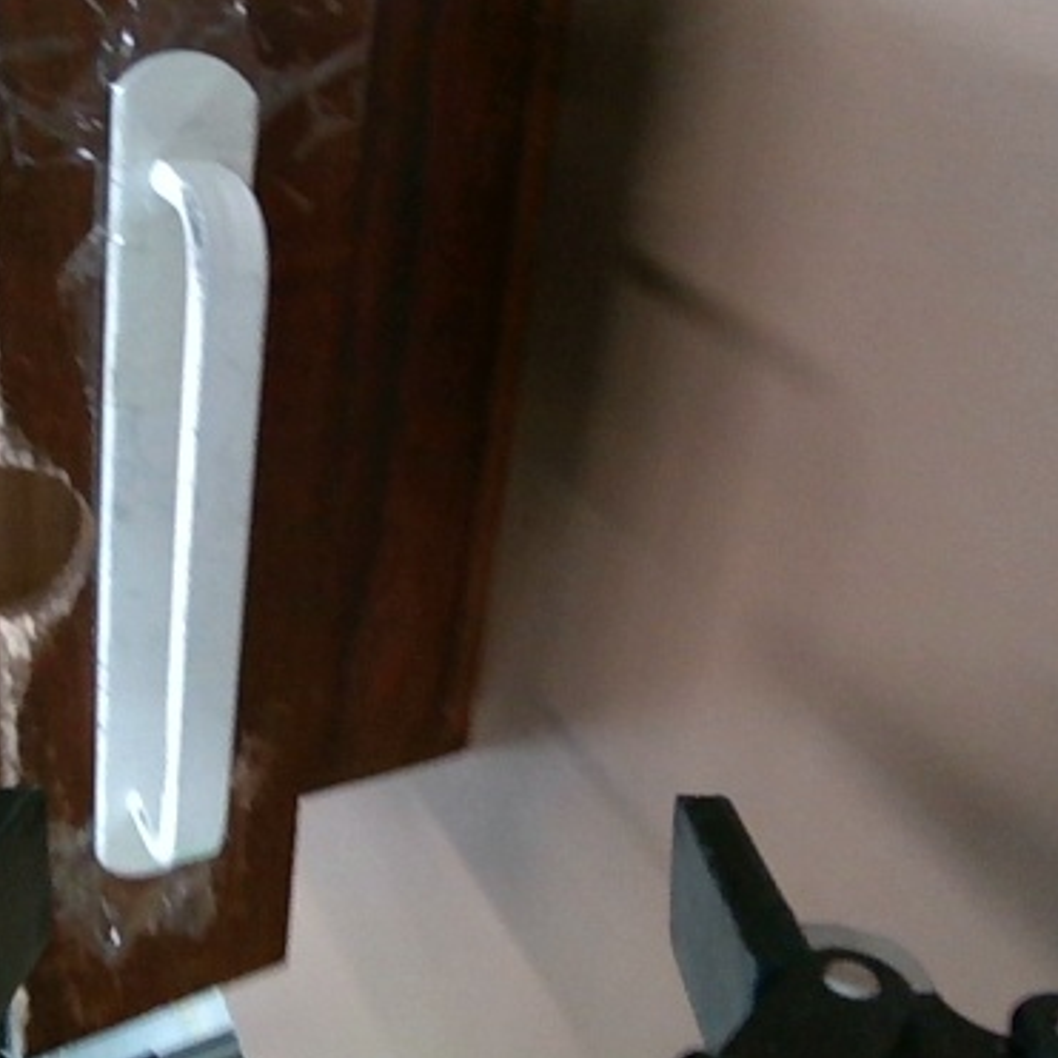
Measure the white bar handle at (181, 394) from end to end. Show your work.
Physical size ≈ 18.7 cm
Edge pixels: (167, 872), (192, 51)
Apparent size = √((192 - 167)² + (872 - 51)²) = 821 px
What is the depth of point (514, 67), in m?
0.359
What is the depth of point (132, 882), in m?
0.297
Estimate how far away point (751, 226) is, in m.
0.301
